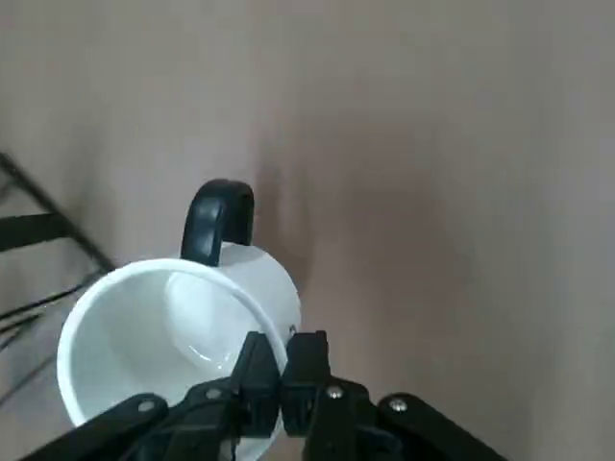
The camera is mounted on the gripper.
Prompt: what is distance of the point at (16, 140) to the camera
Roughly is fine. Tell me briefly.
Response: Along the camera's viewing axis, the point at (16, 140) is 0.25 meters out.

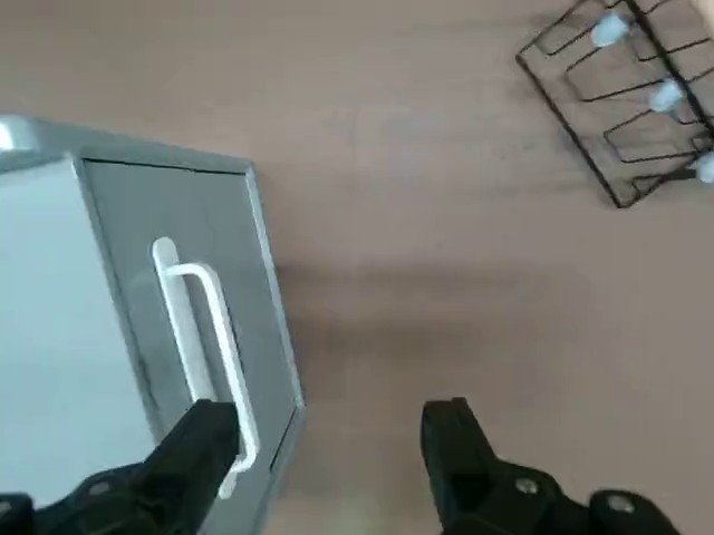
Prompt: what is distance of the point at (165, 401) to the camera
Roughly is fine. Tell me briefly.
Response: Along the camera's viewing axis, the point at (165, 401) is 0.28 meters out.

